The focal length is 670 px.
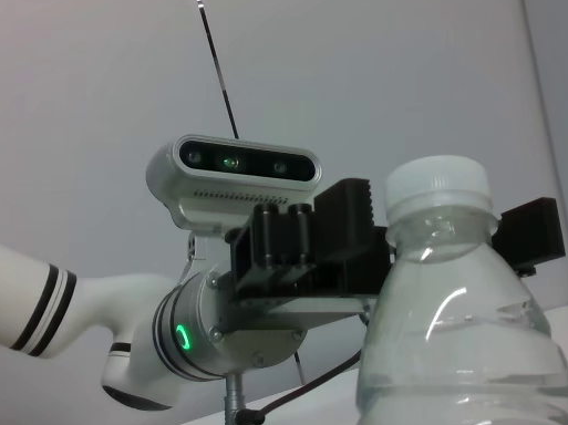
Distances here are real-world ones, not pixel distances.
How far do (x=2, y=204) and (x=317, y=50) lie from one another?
1.244ft

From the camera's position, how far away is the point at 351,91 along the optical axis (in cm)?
75.9

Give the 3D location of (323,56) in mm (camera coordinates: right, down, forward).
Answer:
(45, -173, 752)

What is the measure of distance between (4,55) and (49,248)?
0.21 metres

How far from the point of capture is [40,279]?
0.43 meters

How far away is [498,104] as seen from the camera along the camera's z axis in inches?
30.35

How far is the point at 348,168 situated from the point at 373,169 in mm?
30

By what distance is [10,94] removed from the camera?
0.72 meters

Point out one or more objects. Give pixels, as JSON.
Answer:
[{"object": "bottle", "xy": [470, 345]}]

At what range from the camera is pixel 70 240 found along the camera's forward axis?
749 millimetres

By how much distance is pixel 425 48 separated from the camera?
757 millimetres

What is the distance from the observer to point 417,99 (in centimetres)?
76.5

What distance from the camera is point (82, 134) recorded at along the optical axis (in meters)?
0.74

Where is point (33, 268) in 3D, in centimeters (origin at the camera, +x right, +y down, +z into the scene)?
(-15.8, 3.6, 43.3)

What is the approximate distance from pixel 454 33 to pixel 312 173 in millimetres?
481
